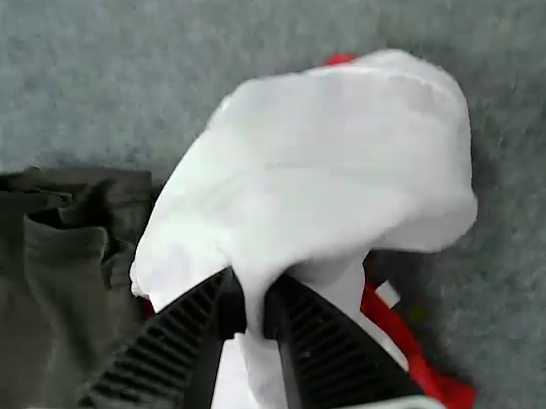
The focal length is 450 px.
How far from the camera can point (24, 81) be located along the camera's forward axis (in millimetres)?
339

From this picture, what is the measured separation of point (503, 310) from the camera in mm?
256

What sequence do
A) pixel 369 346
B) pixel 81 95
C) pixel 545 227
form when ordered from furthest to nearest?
pixel 81 95 → pixel 545 227 → pixel 369 346

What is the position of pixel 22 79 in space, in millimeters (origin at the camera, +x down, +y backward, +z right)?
(-93, -339, -187)

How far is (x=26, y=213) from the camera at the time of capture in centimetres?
28.8

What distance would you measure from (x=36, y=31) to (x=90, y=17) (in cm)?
4.7

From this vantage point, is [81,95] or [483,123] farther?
[81,95]

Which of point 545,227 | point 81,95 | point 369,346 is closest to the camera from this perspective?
point 369,346

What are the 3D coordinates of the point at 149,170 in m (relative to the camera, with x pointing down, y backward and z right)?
(-0.023, -0.313, -0.085)

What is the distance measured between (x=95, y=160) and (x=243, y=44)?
134 mm

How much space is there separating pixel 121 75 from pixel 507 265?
273 millimetres

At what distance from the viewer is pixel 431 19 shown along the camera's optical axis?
261 mm

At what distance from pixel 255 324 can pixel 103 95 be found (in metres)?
0.252

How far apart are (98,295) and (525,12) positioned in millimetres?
296

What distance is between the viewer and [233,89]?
29.5 cm

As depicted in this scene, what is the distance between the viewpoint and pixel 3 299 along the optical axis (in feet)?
1.001

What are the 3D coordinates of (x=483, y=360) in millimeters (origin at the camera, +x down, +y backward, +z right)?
(88, -260, 119)

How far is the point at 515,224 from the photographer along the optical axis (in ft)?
0.825

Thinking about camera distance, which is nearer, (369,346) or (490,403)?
(369,346)

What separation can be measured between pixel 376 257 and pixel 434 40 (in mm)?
128

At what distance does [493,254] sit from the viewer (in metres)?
0.256

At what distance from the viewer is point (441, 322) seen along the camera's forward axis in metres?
0.266

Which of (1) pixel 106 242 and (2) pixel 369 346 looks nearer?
(2) pixel 369 346
